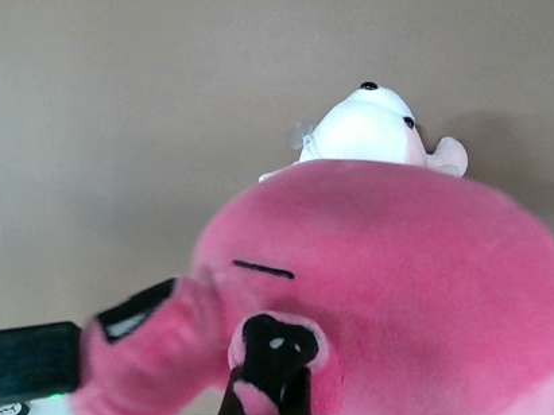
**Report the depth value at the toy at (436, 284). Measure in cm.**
18.6

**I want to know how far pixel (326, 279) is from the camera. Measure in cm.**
18.9

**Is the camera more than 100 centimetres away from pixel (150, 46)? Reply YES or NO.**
NO

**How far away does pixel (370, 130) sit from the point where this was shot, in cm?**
39.8

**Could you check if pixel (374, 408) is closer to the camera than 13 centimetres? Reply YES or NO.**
NO

